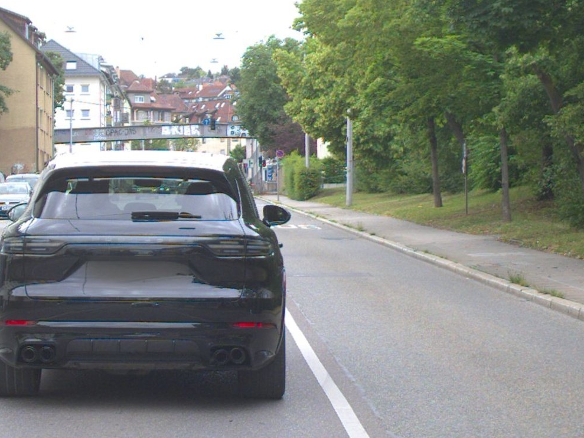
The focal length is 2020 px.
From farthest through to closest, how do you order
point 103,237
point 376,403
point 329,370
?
point 329,370 → point 376,403 → point 103,237

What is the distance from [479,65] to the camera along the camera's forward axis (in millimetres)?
53584

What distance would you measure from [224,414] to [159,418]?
47cm

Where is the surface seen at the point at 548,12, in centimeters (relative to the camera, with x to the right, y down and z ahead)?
(364, -293, 2891)

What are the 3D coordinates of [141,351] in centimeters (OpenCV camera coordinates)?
(-92, 80, 1233)

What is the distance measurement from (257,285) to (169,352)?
0.67m

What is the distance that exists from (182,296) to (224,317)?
0.31 metres

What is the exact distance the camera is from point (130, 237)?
1235 cm

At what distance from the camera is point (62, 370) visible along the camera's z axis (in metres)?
12.6

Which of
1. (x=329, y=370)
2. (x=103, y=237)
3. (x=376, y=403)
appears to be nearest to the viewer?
(x=103, y=237)

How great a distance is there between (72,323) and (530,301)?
43.2 feet

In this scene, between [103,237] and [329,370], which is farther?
[329,370]

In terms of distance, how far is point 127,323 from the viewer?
40.2 feet

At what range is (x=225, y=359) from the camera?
42.4ft

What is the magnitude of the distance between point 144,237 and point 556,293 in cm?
1262

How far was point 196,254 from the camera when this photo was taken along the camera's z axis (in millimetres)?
12409

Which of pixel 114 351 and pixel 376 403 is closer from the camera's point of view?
pixel 114 351

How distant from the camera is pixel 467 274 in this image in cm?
3054

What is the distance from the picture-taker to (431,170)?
255ft

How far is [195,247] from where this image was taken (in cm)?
1240

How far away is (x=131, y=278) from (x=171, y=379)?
72 cm

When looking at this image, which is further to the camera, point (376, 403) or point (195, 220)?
point (376, 403)

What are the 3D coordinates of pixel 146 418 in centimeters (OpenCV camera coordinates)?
(-91, 124, 1260)
